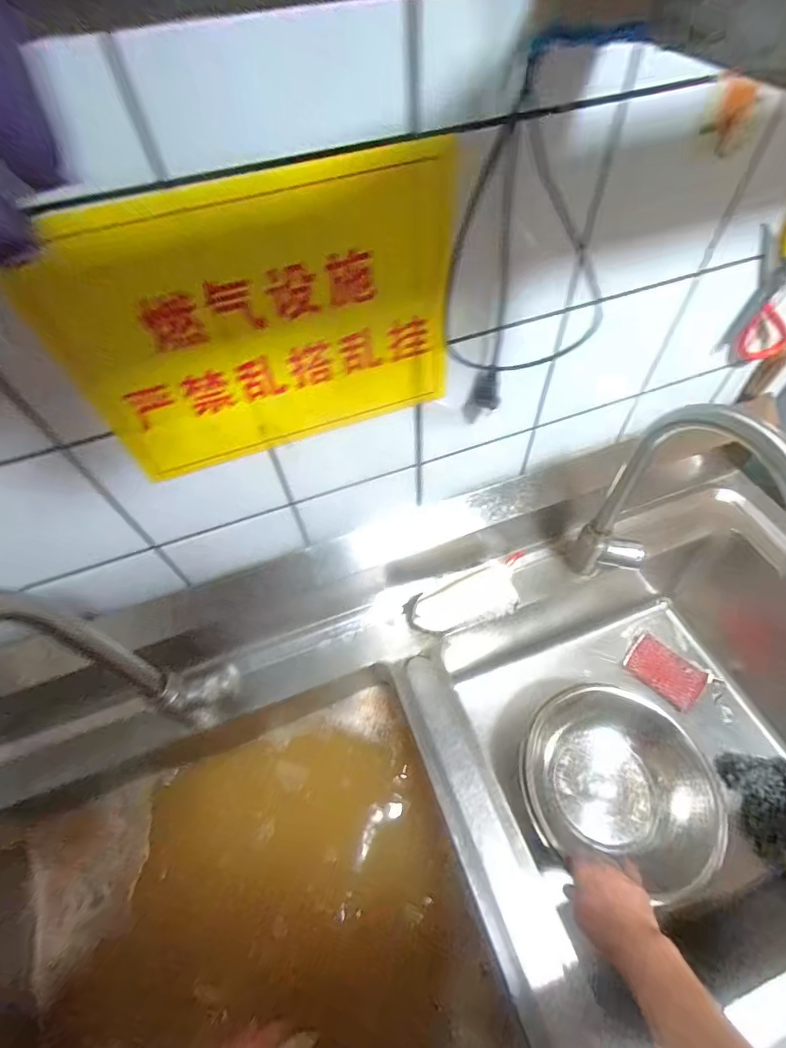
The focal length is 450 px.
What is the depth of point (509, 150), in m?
0.370
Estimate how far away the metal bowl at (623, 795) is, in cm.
66.1
